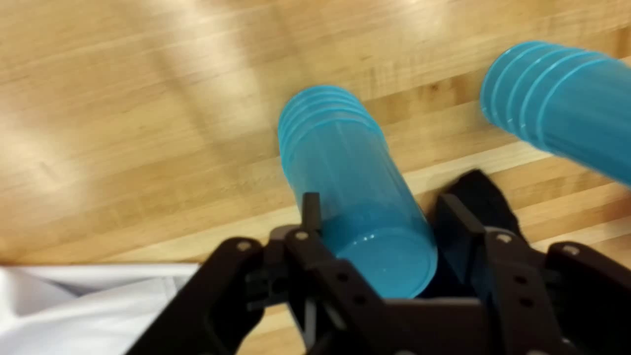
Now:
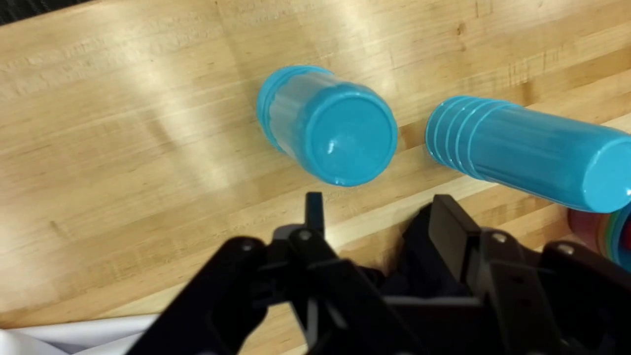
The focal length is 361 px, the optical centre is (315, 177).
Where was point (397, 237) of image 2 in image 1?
[431, 205]
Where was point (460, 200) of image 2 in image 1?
[511, 169]
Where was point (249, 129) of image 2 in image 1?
[264, 70]
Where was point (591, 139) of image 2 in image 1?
out of view
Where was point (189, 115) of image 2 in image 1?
[191, 47]
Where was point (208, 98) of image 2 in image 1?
[215, 27]
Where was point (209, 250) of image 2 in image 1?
[216, 204]
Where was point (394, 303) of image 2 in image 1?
on the gripper
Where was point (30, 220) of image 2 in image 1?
[18, 159]
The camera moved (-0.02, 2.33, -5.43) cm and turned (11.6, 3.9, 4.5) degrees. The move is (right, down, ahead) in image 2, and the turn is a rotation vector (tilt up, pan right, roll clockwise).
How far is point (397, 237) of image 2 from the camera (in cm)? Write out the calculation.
Same point in image 1: (431, 205)
Lens distortion: small
With the camera's turn undone = (431, 205) rotated by (-11.6, -3.9, -4.5) degrees = (413, 271)
Parallax in y = 271 − 237 = 34 px
Pixels from centre = 271 − 177 = 94 px
Depth = (focal length × move down − pixels from centre × move ahead) ÷ parallax = (361 × 2.33 − 94 × (-5.43)) ÷ 34 = (841.13 − (-510.42)) ÷ 34 = 1351.55 ÷ 34 = 39.8 cm
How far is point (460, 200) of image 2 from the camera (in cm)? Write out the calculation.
Same point in image 1: (511, 169)
Lens distortion: small
With the camera's turn undone = (511, 169) rotated by (-11.6, -3.9, -4.5) degrees = (484, 228)
Parallax in y = 228 − 200 = 28 px
Pixels from centre = 228 − 177 = 51 px
Depth = (focal length × move down − pixels from centre × move ahead) ÷ parallax = (361 × 2.33 − 51 × (-5.43)) ÷ 28 = (841.13 − (-276.93)) ÷ 28 = 1118.06 ÷ 28 = 39.9 cm
